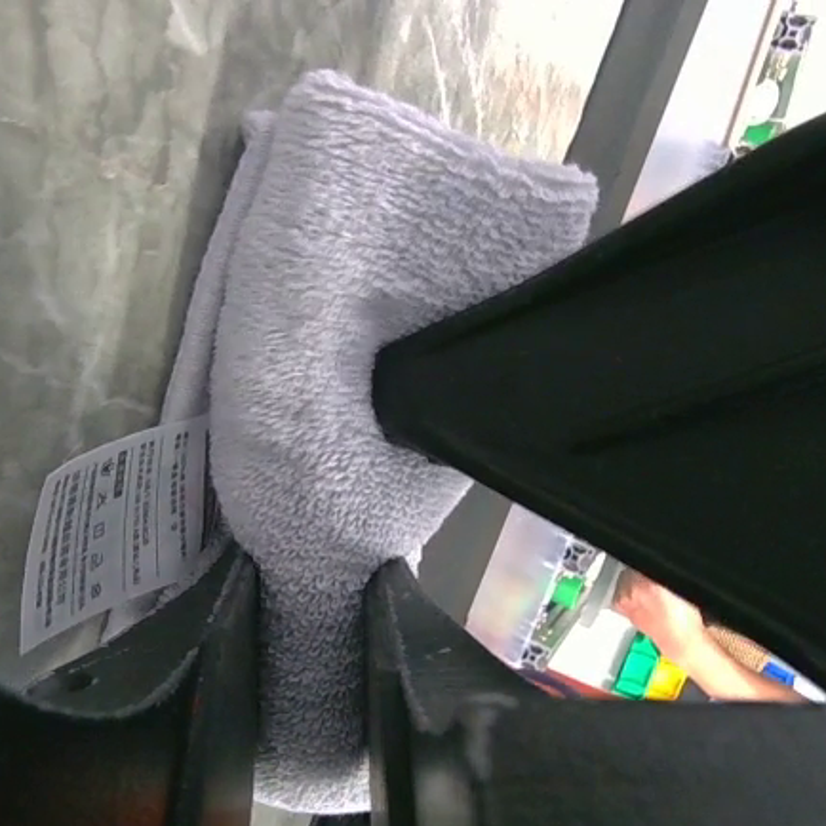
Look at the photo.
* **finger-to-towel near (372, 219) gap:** 0.064 m.
